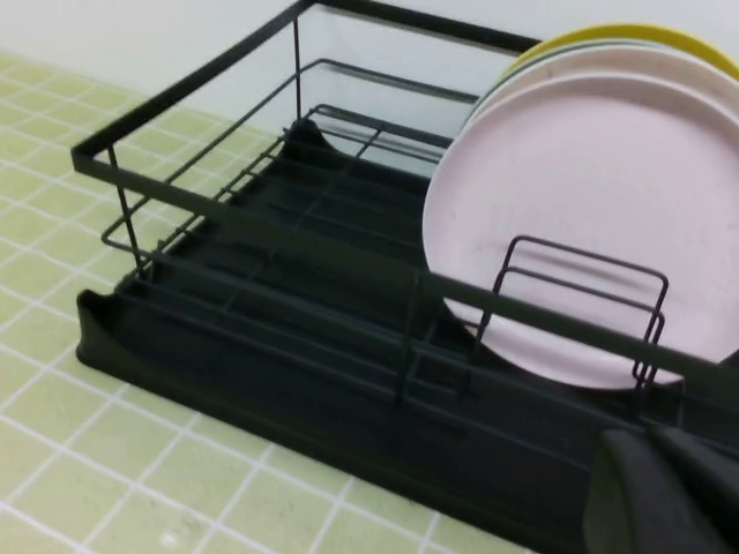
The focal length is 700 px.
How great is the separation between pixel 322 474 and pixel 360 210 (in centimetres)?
21.7

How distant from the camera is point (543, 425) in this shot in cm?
38.2

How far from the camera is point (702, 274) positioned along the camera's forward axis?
38.9 cm

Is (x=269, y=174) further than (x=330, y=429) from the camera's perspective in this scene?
Yes

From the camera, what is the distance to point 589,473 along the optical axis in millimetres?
363

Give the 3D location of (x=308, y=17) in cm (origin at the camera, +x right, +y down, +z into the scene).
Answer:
(-4.6, -21.4, 54.9)

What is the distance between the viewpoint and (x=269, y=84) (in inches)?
23.42

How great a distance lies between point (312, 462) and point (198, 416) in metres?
0.067

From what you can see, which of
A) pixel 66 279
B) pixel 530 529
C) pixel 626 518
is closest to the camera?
pixel 626 518

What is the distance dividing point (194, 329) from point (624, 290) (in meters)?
0.252

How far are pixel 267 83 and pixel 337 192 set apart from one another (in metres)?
0.138

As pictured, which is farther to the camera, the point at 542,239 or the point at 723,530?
the point at 542,239

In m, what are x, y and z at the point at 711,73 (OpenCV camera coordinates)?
(0.165, -0.105, 0.338)

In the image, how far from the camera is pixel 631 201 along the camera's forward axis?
0.390 m

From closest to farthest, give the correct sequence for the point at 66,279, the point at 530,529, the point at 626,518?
the point at 626,518
the point at 530,529
the point at 66,279

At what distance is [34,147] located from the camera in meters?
0.534

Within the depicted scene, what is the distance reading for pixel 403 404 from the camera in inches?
15.17

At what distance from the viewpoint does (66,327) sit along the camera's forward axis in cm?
41.4

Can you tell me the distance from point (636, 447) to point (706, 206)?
0.312 meters

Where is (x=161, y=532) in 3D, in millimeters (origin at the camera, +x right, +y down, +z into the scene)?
(-96, 112, 329)

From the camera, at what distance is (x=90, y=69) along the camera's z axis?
25.93 inches

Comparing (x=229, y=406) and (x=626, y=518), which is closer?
(x=626, y=518)

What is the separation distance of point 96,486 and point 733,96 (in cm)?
36.2
